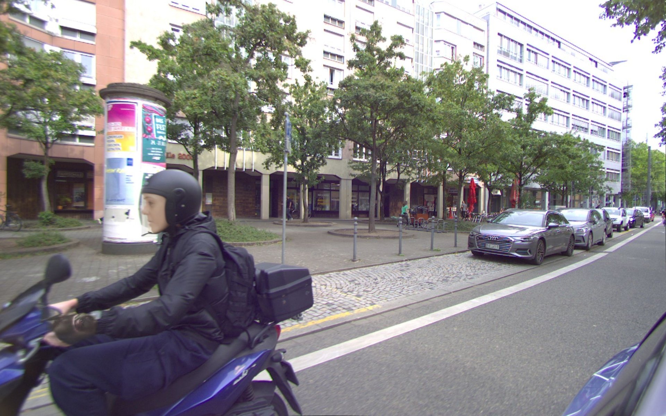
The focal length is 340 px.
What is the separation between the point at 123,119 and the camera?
28.0 feet

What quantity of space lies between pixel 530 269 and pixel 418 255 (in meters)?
2.73

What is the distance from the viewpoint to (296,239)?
12778 mm

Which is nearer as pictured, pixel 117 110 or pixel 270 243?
pixel 117 110

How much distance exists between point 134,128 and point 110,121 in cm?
60

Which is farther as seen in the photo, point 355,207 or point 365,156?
point 355,207

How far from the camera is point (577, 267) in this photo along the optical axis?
880cm

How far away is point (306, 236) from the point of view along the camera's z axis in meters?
13.8

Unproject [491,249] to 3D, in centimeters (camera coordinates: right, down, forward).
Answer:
(461, 125, 973)

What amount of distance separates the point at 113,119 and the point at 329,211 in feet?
74.3

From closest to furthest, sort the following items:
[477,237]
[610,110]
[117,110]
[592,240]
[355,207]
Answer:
[117,110], [477,237], [592,240], [355,207], [610,110]

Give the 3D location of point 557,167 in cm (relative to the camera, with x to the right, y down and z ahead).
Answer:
(1714, -262, 2572)

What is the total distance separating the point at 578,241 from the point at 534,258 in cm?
374

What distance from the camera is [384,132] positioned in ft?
55.5

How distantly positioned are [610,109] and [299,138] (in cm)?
5766

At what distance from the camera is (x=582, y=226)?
12.9 meters

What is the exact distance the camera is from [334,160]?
27336mm

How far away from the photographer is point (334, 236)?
13.9 m

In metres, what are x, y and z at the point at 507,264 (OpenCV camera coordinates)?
(4.70, 1.53, 9.03)

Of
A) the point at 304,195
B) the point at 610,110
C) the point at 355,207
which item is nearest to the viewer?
the point at 304,195

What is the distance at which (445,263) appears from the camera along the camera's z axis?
349 inches

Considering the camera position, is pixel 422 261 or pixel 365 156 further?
pixel 365 156

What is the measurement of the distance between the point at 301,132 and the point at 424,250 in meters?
12.7
